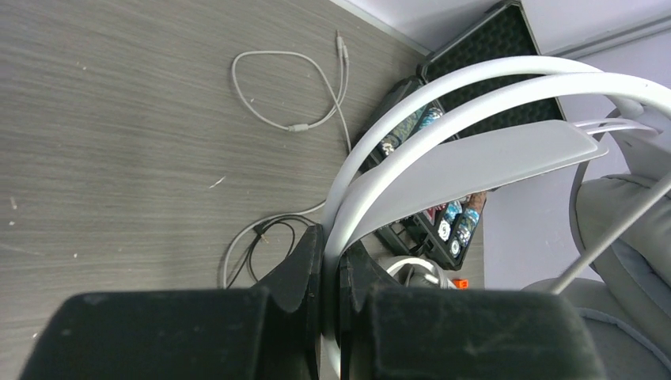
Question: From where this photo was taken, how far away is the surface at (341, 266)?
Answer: 9.7 cm or so.

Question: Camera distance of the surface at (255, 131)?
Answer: I'd estimate 46.3 cm.

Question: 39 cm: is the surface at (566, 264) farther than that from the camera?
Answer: Yes

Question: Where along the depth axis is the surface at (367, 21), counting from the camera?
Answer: Roughly 63.0 cm.

